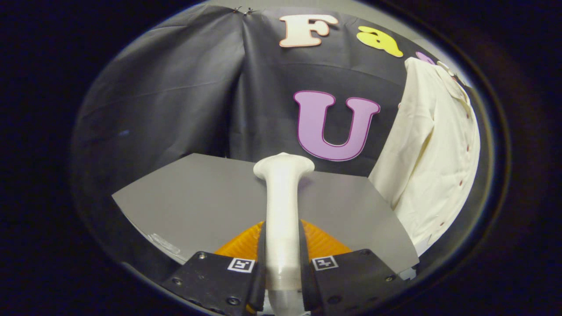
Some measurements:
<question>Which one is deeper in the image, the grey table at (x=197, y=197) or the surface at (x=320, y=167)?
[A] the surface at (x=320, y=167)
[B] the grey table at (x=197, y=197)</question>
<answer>[A] the surface at (x=320, y=167)</answer>
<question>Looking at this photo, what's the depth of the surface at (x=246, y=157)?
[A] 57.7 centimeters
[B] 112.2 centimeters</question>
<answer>[A] 57.7 centimeters</answer>
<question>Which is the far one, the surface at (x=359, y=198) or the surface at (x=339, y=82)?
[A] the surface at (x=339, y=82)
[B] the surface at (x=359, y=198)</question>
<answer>[A] the surface at (x=339, y=82)</answer>
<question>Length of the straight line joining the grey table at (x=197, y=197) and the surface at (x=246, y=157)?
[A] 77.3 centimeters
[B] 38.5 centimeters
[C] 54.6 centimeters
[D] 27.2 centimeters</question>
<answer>[B] 38.5 centimeters</answer>
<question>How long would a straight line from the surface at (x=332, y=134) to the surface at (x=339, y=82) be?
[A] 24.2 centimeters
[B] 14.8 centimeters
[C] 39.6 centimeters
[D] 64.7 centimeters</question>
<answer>[A] 24.2 centimeters</answer>
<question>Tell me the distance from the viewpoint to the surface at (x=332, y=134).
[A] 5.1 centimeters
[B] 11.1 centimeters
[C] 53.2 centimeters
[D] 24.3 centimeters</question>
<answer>[C] 53.2 centimeters</answer>
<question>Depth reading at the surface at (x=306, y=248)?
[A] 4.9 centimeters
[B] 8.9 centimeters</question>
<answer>[B] 8.9 centimeters</answer>
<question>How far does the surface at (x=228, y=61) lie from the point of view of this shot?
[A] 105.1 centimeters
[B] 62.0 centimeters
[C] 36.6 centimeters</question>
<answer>[C] 36.6 centimeters</answer>
